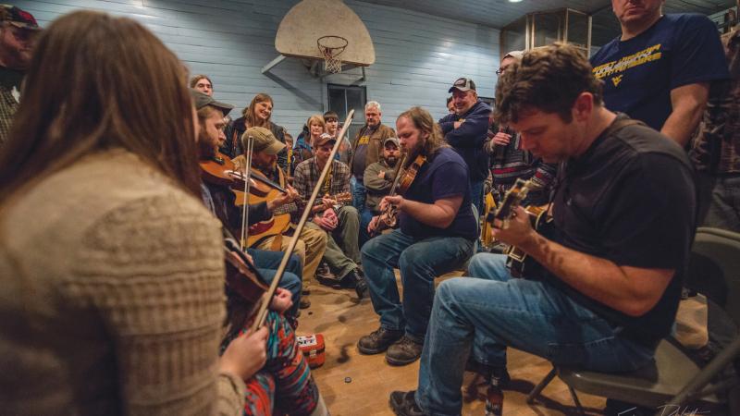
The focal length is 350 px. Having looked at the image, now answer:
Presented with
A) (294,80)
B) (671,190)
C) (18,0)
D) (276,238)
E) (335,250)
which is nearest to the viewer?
(671,190)

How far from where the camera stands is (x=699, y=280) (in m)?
1.28

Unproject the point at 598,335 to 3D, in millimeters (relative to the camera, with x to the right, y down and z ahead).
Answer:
(747, 417, 1159)

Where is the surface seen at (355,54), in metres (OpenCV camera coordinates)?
(-0.27, -2.92, 6.71)

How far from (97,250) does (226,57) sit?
22.8 ft

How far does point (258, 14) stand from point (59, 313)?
7307mm

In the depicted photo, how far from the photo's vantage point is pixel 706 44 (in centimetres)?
165

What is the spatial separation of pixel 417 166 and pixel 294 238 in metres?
1.46

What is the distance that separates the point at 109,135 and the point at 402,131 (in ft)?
6.72

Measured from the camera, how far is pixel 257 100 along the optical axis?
14.5ft

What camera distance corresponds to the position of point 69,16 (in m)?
0.64

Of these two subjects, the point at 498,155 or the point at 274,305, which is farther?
the point at 498,155

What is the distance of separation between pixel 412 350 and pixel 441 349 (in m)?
0.96

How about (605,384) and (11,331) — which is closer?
(11,331)

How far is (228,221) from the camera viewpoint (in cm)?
214

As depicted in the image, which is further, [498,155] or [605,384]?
[498,155]

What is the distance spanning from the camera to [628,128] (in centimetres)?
116

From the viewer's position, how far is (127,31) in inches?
25.2

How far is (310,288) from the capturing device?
11.9 feet

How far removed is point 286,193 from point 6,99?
1.64m

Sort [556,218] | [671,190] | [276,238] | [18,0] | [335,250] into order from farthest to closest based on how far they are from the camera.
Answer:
[18,0] > [335,250] > [276,238] > [556,218] > [671,190]

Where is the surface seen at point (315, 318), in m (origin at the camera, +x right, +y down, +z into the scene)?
(-0.45, 0.92, 2.96)

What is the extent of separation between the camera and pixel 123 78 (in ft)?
2.05
